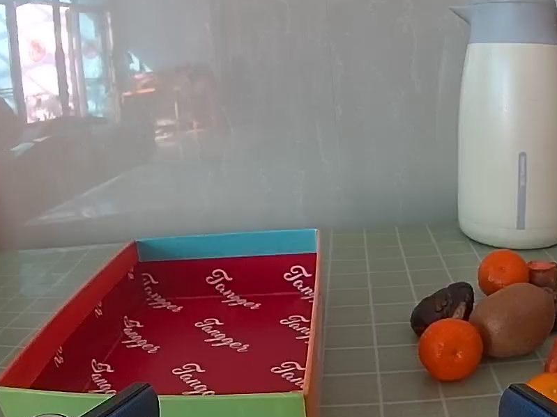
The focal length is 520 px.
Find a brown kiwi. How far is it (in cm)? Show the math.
Location: (514, 320)
Edge pixels: (501, 288), (531, 351)
Apparent span = sqrt((531 - 501)^2 + (351 - 288)^2) = 70 px
Physical span ≈ 4.4 cm
Depth = focal length * physical span / apparent span = 520 * 4.4 / 70 = 32.7 cm
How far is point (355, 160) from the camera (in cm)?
60.6
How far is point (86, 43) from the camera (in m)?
0.57
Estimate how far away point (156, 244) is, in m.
0.43
